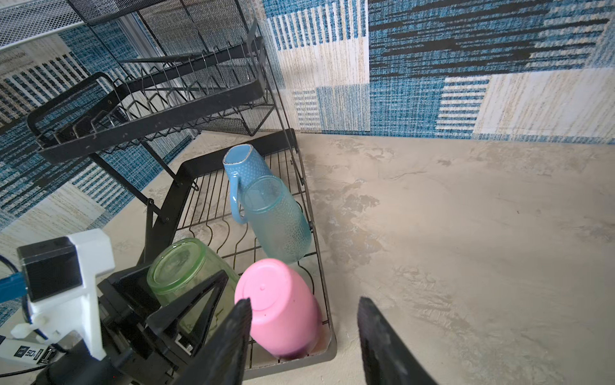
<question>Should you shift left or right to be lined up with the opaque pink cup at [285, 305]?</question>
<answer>left</answer>
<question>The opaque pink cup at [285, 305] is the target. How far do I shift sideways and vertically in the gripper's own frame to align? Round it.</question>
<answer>left by 2 centimetres / down by 9 centimetres</answer>
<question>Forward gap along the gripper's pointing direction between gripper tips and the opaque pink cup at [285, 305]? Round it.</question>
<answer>7 centimetres</answer>
